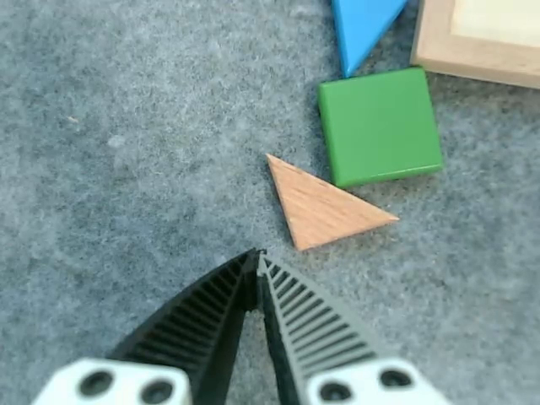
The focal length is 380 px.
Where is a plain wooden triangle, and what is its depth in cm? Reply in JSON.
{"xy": [325, 207], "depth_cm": 12.6}
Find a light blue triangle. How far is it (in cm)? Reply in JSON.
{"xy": [363, 25], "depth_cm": 12.9}
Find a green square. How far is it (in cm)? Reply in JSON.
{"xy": [380, 126], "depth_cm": 12.6}
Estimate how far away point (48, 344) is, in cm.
13.7
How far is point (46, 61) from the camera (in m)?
0.144
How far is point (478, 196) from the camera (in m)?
0.131
